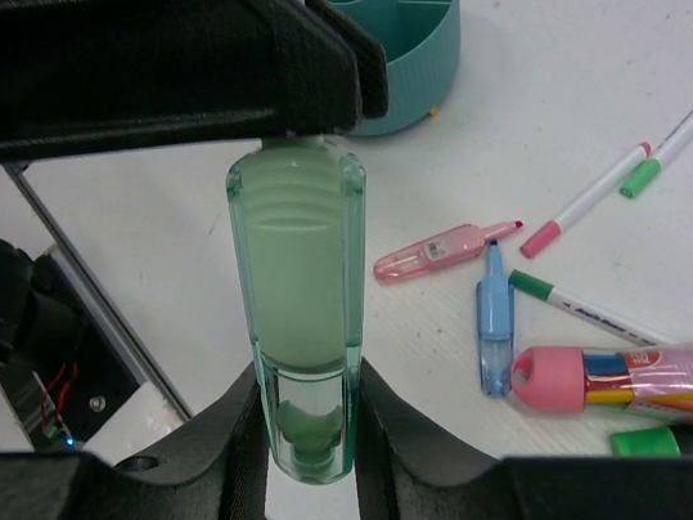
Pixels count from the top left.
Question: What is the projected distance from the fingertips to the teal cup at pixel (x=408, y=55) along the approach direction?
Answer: 28.0 centimetres

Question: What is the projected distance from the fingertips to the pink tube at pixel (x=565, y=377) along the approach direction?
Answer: 7.7 centimetres

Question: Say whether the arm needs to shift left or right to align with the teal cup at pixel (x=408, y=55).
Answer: right

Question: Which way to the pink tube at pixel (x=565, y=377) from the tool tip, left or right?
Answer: right

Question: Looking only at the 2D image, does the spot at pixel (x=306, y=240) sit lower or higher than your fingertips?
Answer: higher

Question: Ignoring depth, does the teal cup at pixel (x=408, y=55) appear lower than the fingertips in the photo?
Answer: no

